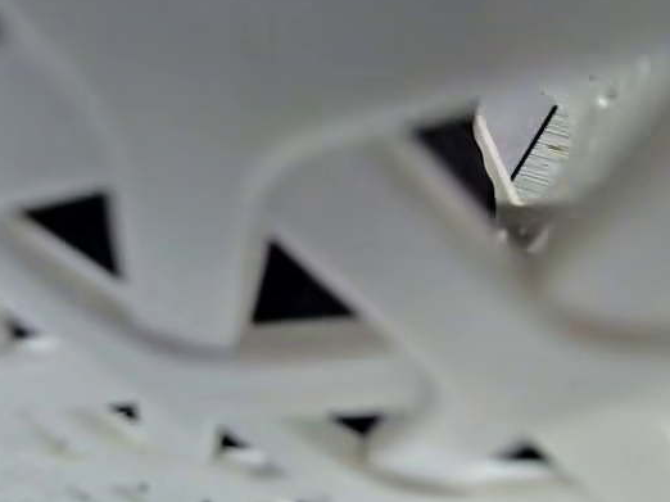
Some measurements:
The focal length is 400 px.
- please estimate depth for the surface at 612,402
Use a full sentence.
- The surface at 612,402 has a depth from the camera of 2.6 in.
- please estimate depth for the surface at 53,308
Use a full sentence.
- The surface at 53,308 has a depth from the camera of 2.7 in.
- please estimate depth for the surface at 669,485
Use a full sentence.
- The surface at 669,485 has a depth from the camera of 3.0 in.
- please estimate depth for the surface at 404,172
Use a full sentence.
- The surface at 404,172 has a depth from the camera of 1.6 in.
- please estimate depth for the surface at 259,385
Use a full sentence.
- The surface at 259,385 has a depth from the camera of 2.5 in.
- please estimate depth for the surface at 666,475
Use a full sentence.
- The surface at 666,475 has a depth from the camera of 2.9 in.
